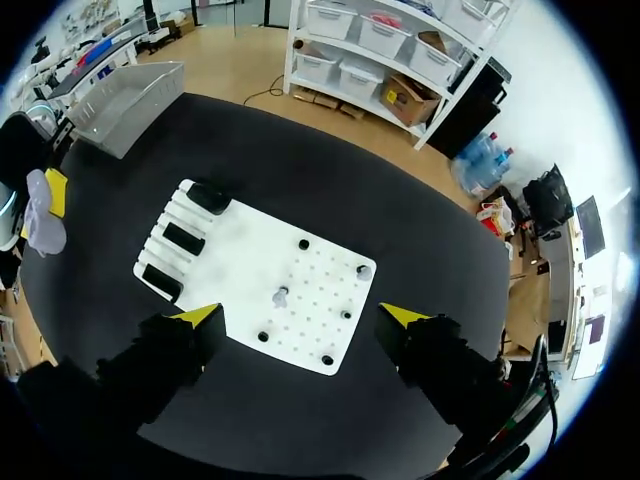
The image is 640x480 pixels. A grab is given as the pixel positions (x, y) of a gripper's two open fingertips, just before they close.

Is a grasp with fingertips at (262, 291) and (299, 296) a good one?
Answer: Yes

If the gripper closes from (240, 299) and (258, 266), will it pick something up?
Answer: No

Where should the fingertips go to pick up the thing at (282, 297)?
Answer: [[265, 292], [296, 298]]

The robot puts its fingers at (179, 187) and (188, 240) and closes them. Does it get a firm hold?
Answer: No

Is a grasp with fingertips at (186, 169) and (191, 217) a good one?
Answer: No

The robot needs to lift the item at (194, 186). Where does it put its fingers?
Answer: [[201, 218], [221, 189]]

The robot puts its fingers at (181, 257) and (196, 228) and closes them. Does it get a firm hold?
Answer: Yes

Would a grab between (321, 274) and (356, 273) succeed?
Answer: No

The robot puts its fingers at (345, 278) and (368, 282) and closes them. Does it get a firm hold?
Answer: Yes

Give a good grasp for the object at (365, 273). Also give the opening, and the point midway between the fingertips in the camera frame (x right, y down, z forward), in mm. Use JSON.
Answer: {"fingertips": [[353, 262], [362, 291]], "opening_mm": 37, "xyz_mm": [62, 54, 251]}

